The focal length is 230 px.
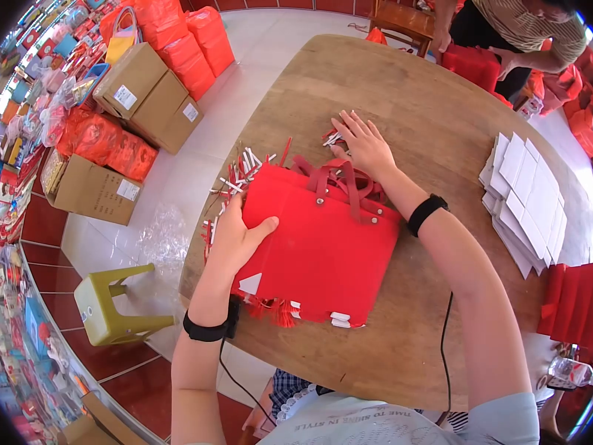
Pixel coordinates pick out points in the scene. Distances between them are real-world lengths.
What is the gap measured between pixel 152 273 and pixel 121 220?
0.417 meters

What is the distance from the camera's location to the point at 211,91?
4.406 feet

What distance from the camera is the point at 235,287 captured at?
0.319 meters

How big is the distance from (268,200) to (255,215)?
2.8 cm

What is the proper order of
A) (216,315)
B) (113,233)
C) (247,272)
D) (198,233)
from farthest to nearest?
(113,233) → (198,233) → (247,272) → (216,315)

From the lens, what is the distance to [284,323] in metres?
0.342

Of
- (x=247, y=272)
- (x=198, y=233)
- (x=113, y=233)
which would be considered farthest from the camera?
(x=113, y=233)

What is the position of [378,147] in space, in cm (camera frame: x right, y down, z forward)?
(13.8, -12.6, 35.1)

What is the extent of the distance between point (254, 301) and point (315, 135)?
1.017 feet

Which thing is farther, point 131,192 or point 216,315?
point 131,192

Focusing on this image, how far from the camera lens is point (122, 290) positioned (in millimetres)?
1131

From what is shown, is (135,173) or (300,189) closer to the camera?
(300,189)

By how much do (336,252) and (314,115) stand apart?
0.268 metres

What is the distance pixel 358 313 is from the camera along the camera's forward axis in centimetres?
33.0

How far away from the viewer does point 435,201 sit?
0.272m

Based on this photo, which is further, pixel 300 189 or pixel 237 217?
pixel 300 189

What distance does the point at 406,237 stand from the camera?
13.43 inches

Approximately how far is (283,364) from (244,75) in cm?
187.5

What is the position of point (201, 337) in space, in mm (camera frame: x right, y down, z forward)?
(-126, 152, 255)

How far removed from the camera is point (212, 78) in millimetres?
1326

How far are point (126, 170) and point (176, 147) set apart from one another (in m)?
0.357

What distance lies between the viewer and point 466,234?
0.227 meters

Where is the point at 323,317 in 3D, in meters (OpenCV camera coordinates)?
(0.041, 0.149, 0.334)
